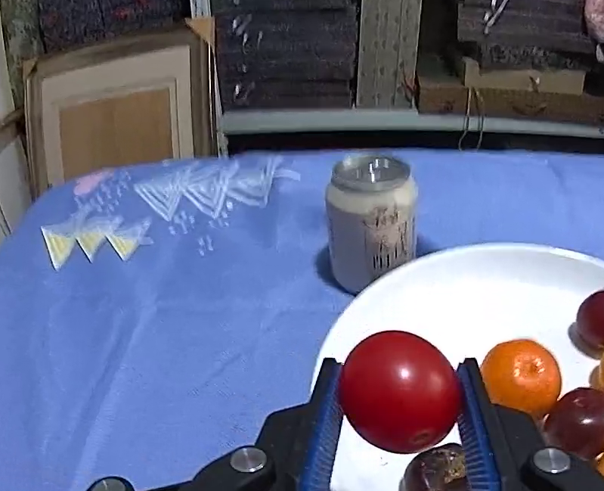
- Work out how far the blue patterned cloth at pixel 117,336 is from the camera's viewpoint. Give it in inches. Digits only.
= 12.9
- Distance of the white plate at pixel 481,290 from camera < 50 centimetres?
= Yes.
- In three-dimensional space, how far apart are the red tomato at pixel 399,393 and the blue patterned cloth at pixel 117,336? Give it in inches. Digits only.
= 11.1
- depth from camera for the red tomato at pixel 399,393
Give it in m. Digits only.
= 0.097
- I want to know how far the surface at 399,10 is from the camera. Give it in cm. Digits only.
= 109.5
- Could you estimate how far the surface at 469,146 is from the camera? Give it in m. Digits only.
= 1.227
